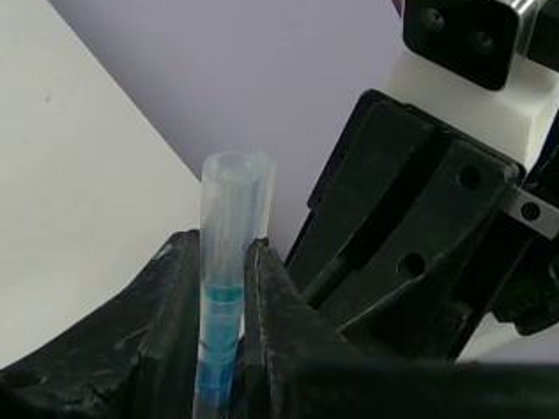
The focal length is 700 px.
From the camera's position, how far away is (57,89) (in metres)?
0.74

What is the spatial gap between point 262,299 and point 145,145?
0.72m

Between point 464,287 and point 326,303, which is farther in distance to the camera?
point 464,287

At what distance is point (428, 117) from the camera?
23.8 centimetres

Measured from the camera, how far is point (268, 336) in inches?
3.62

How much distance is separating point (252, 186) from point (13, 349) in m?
0.45

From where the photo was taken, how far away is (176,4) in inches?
32.20

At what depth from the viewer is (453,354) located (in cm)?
24.5

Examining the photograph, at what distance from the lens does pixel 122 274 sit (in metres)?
0.66

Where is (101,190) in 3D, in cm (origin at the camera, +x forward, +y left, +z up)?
(70.2, 18.2, 2.0)

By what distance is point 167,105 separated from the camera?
86.9cm

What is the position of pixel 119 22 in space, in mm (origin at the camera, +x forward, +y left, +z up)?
(850, 200, 234)

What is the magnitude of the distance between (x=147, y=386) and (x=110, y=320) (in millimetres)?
20

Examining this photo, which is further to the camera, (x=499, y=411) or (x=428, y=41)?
(x=428, y=41)

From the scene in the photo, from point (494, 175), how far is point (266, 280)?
0.12 m

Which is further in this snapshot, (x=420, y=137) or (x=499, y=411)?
(x=420, y=137)

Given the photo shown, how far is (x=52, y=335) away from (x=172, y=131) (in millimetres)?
380

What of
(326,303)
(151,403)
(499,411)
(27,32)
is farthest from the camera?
(27,32)

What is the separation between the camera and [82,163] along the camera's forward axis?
0.70m

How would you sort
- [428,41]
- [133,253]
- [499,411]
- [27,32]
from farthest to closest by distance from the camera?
[27,32] → [133,253] → [428,41] → [499,411]

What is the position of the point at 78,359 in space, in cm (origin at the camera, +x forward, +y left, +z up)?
(8.2, 2.4, -1.8)

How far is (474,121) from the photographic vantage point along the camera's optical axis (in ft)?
0.78

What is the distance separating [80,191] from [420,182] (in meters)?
0.51
